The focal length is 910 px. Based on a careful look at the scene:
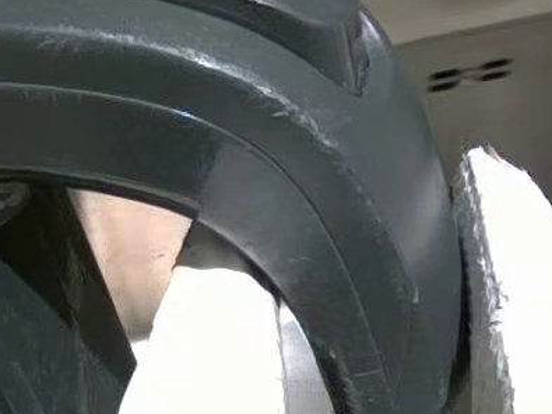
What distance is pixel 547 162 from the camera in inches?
23.23

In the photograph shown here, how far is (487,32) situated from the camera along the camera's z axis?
0.490 m

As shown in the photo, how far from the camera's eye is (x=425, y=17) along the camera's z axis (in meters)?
0.486

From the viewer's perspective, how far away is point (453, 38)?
1.597 ft

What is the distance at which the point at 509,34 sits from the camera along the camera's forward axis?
496mm
